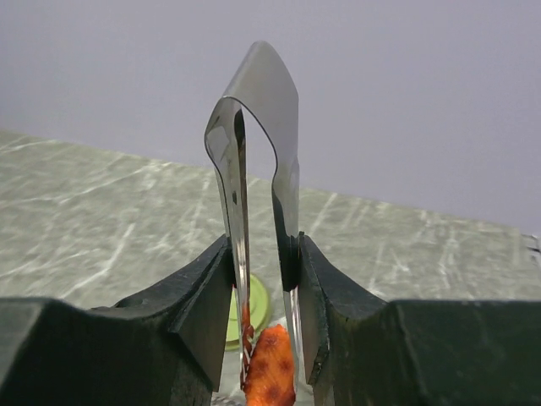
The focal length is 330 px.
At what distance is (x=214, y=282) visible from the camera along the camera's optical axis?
91mm

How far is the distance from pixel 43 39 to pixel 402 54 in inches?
22.74

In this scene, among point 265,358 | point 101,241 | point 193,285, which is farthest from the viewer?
point 101,241

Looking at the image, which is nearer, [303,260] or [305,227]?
[303,260]

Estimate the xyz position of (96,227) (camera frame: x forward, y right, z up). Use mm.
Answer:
(530, -289, -41)

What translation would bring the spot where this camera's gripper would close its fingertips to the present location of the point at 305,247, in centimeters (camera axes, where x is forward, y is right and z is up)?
(-2.5, 1.6, 0.1)

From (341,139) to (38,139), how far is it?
0.623 meters

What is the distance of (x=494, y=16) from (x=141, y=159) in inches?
23.97

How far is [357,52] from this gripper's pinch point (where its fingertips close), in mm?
397

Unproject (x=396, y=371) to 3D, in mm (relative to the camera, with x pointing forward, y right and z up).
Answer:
(31, 11, -16)

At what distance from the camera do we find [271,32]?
464 millimetres

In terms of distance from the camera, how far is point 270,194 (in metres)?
0.609

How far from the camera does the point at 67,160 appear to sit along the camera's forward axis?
0.647 meters

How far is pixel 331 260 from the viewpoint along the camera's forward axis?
508mm

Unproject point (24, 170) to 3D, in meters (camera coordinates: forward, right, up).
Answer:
(0.619, -0.476, 0.058)

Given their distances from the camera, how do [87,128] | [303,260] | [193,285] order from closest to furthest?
[193,285], [303,260], [87,128]

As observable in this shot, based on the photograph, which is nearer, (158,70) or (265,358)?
(265,358)

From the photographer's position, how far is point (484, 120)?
476 mm

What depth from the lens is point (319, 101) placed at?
1.690 feet

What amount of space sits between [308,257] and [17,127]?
0.842 m

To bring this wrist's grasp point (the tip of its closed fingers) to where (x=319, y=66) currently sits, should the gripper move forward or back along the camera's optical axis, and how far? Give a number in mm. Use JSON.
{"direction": "forward", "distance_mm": 331}

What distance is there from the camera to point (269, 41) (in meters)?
0.474

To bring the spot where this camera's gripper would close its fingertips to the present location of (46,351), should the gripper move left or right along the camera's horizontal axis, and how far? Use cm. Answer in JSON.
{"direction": "left", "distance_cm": 1.6}

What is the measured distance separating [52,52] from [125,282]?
1.389ft

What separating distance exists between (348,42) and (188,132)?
0.321m

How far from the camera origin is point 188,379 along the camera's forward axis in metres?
0.064

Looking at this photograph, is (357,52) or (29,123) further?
(29,123)
